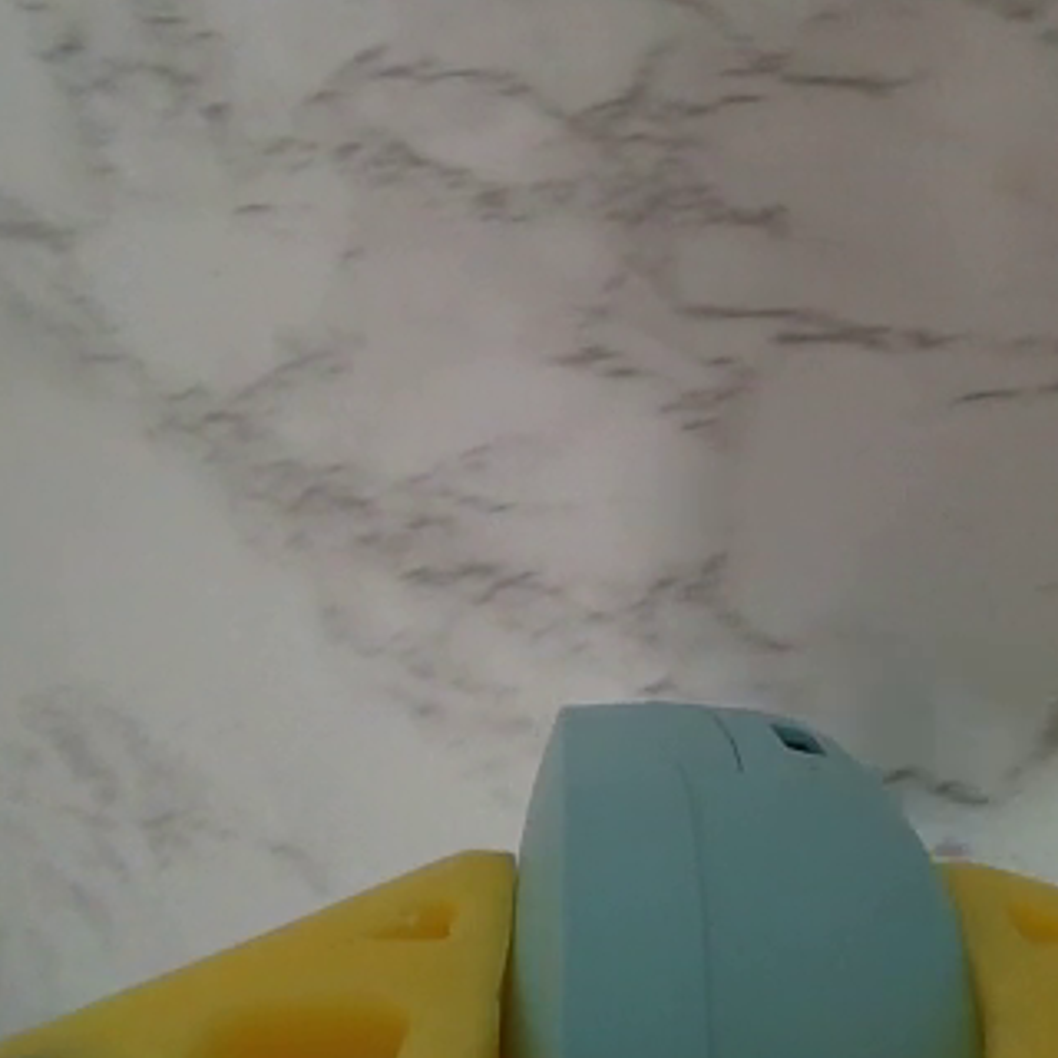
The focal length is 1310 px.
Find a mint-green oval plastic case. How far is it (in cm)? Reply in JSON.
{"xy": [742, 1033], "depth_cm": 6.8}
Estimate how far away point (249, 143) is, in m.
0.164
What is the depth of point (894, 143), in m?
0.100
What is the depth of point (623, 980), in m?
0.068
